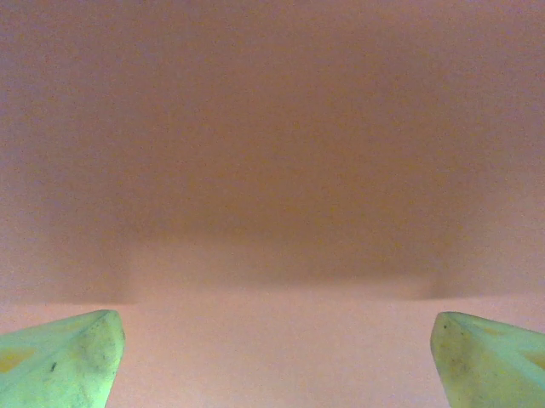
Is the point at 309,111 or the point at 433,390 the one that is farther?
the point at 433,390

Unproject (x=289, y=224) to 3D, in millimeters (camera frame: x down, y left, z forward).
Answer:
(6, -5, 97)

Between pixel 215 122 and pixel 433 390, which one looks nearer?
pixel 215 122

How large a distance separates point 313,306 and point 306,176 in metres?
0.042

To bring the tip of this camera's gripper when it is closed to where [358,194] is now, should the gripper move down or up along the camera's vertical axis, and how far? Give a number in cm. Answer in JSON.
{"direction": "up", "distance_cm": 3.2}

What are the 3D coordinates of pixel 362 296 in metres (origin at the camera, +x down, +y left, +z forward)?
(0.029, -0.028, 0.105)

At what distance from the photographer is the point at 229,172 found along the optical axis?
9.3 cm

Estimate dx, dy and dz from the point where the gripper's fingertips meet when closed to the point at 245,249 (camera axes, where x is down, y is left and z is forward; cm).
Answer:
(-1.6, 0.9, 0.5)

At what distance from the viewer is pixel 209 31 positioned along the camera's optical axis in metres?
0.082

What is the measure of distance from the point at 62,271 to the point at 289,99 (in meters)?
0.086

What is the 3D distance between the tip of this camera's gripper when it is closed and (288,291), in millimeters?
10

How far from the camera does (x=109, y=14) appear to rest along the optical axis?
8.1 centimetres

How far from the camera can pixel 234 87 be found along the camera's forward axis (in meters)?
0.086

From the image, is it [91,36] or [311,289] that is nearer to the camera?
[91,36]

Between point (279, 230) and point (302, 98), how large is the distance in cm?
3.8

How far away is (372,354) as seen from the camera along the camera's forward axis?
0.365 feet

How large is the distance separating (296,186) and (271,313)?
0.139 feet

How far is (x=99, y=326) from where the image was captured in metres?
0.083

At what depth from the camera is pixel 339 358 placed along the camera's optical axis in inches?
4.40

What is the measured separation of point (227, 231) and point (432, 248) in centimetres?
6.1

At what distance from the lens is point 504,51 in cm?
8.3

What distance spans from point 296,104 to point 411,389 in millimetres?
104

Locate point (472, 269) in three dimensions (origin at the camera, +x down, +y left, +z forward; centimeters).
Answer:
(2.0, -6.1, 10.2)

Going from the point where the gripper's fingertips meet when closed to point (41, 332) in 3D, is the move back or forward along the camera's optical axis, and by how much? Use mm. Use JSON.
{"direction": "back", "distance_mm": 19}

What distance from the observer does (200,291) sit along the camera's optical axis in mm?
104
